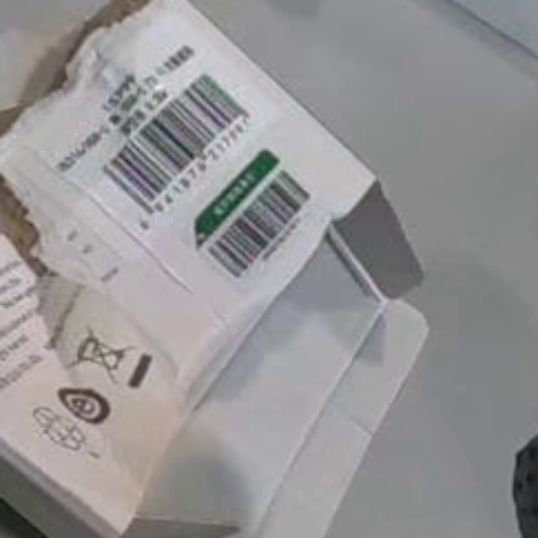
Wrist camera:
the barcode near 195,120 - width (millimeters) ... 11
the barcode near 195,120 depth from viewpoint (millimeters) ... 167
